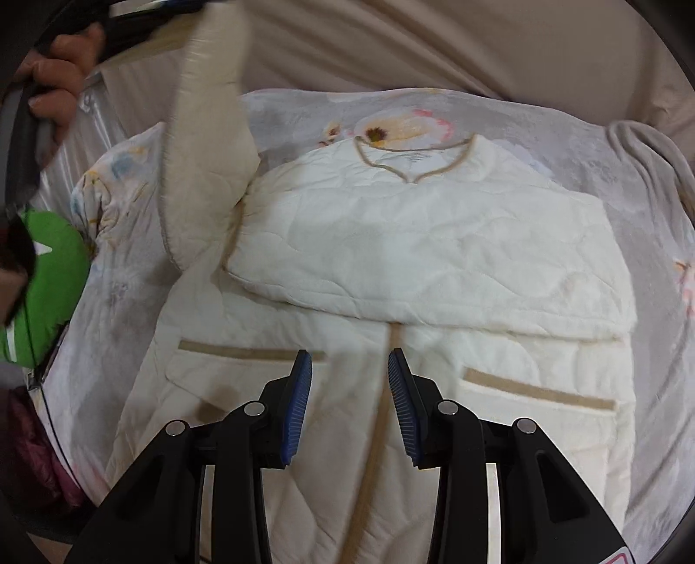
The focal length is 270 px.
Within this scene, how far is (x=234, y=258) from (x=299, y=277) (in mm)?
88

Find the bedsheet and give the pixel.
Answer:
[652, 242]

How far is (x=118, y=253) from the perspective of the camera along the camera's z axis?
39.6cm

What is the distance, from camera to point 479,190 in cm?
28.4

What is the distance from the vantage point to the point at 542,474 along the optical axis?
1.85 inches

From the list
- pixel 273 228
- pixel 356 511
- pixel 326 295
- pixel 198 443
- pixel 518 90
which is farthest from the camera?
pixel 518 90

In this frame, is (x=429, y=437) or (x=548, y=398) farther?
(x=548, y=398)

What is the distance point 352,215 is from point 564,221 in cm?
26.1

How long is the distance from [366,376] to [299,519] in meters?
0.135

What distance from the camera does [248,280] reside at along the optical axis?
10.19 inches

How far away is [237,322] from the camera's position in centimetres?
23.8

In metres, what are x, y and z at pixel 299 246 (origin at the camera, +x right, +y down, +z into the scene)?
(-0.052, -0.047, 0.274)

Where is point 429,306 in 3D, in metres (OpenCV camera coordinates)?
(0.068, 0.012, 0.219)

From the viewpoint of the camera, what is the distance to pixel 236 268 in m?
0.270

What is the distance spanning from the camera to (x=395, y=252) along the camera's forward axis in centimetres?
25.8

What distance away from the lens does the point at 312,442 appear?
176 millimetres

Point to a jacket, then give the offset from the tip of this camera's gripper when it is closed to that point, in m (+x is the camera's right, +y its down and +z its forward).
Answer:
(413, 242), offset (0.063, -0.086, 0.132)

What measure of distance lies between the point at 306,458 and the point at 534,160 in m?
0.488

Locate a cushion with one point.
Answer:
(47, 277)

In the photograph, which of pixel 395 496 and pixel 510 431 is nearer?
pixel 510 431
